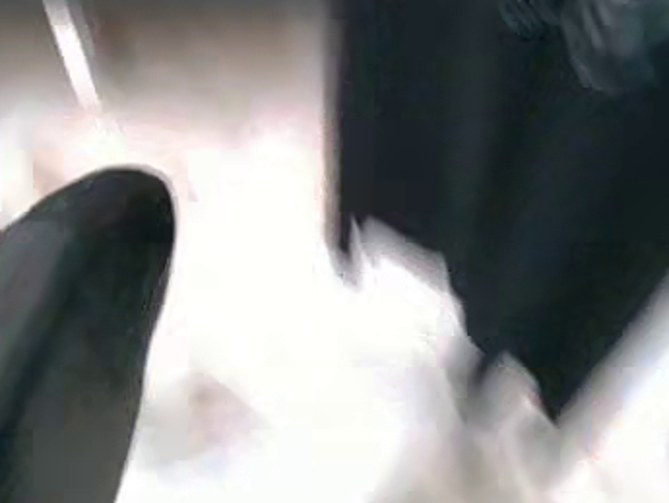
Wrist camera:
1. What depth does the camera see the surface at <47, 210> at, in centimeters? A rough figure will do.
8 centimeters
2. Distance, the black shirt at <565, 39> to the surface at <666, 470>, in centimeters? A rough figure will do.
63 centimeters
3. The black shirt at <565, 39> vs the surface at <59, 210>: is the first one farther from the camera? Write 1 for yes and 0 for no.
1
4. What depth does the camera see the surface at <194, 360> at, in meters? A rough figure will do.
0.95 meters
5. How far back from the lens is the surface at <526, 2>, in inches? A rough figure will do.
16 inches
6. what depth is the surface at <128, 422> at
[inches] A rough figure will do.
3 inches
